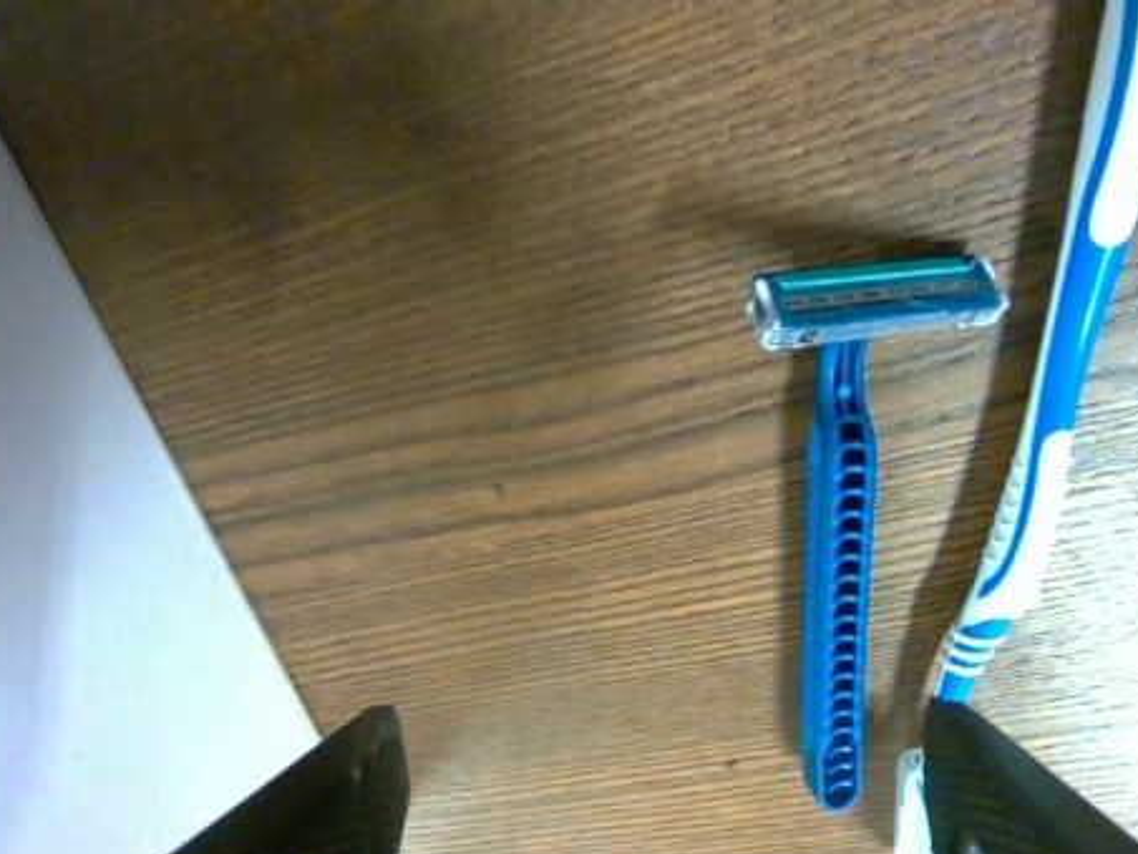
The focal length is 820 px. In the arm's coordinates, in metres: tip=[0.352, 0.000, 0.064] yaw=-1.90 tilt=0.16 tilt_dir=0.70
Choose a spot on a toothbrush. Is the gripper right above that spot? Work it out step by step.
Toothbrush: pixel (1114, 137)
Spot straight below the gripper: (696, 501)
Error right in the picture ≈ 0.063 m
Error up in the picture ≈ 0.068 m
Picture right, in the arm's axes = (cos(yaw), sin(yaw)) = (cos(-1.90), sin(-1.90)) = (-0.323, -0.946)
Picture up, in the arm's axes = (-sin(yaw), cos(yaw)) = (0.946, -0.323)
Move = error right × picture right + error up × picture up = 0.063 × (-0.323, -0.946) + 0.068 × (0.946, -0.323) = (0.044, -0.082) m
New position = tip + move = (0.352, 0.000) + (0.044, -0.082) = (0.396, -0.082) m
Length of the move = √(0.044² + (-0.082)²) = 0.093 m
Lined up (within 0.02 m)? 0.093 ≥ 0.02, so no
